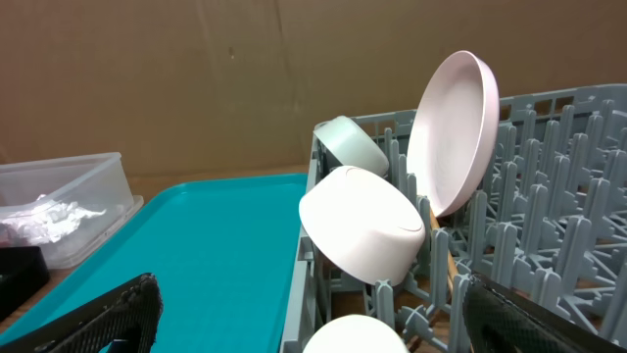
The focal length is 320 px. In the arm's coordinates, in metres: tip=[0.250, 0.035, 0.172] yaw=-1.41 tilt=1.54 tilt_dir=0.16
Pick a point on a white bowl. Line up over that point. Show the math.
White bowl: at (360, 217)
Where the gripper would land: below the image
Gap right in the image ~ 0.027 m
Gap up in the image ~ 0.137 m
Image right, in the arm's axes = (cos(yaw), sin(yaw)) = (cos(-1.41), sin(-1.41)) = (0.160, -0.987)
Image up, in the arm's axes = (-sin(yaw), cos(yaw)) = (0.987, 0.160)
Move = gap right * image right + gap up * image up = 0.027 * (0.160, -0.987) + 0.137 * (0.987, 0.160) = (0.140, -0.005) m
New position = tip + move = (0.250, 0.035) + (0.140, -0.005) = (0.390, 0.030) m
Length of the move = sqrt(0.140**2 + (-0.005)**2) = 0.140 m
Lined up before moving (within 0.02 m)? 0.140 >= 0.02, so no
